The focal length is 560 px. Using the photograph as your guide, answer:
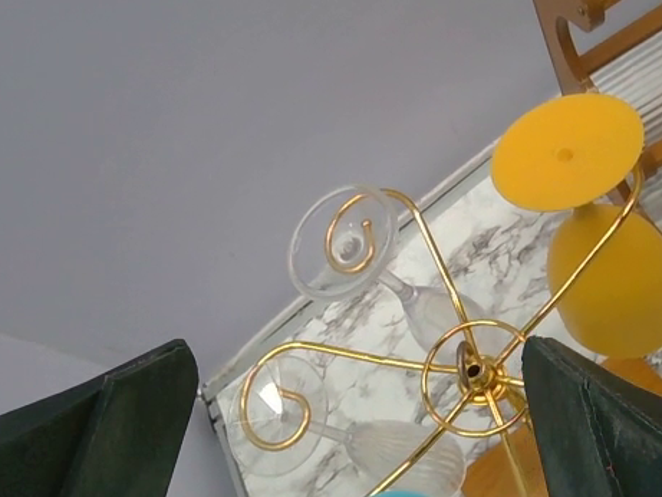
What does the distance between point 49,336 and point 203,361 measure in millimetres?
200

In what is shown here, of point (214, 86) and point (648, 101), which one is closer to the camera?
point (214, 86)

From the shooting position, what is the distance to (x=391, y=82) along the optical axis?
0.62 m

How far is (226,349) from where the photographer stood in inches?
31.29

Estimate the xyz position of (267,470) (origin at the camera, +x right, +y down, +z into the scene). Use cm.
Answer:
(-7.6, 26.7, 67.3)

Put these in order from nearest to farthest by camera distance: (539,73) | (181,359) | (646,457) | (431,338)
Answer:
(646,457)
(181,359)
(431,338)
(539,73)

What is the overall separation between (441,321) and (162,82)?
33.5cm

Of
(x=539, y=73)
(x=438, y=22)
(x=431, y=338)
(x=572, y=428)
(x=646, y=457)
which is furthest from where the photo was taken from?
(x=539, y=73)

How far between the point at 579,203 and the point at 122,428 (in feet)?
0.71

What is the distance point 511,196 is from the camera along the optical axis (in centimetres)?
27.4

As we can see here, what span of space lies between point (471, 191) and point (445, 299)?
0.35 metres

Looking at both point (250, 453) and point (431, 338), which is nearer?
point (431, 338)

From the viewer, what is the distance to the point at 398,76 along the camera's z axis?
0.62 meters

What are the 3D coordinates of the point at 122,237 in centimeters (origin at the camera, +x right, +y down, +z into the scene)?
(-21.8, -1.0, 61.7)

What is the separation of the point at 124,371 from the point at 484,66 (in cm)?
63.2

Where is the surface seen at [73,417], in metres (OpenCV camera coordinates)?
(-0.042, 0.028, 0.094)

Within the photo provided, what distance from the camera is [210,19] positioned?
511mm

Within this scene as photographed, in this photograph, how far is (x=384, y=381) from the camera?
0.65 meters

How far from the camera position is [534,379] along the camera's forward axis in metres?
0.14

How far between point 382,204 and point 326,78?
322mm

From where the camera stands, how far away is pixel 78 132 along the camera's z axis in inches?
20.89

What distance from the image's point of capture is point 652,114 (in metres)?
0.61

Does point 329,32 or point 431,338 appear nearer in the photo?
point 431,338
